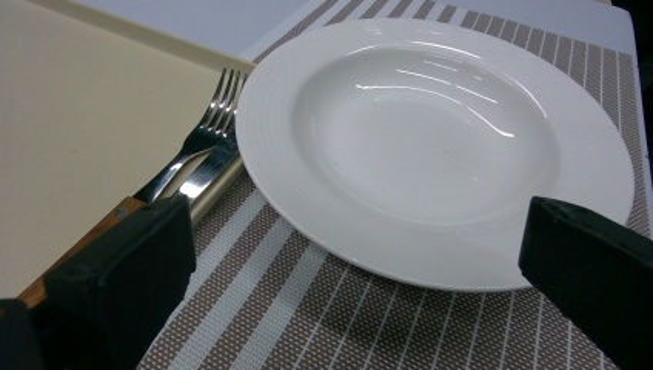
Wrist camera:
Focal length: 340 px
I'm wondering how far the knife at pixel (200, 184) is from the surface at (515, 302). Answer in m. Just the number. Answer: 0.171
I'm wondering how far the fork at pixel (196, 147) is from the round white ceramic plate at pixel (431, 139). Answer in m. Just the number. Answer: 0.148
I'm wondering how far the surface at (436, 307) is from the surface at (621, 215). Answer in m. Just the number. Answer: 0.091
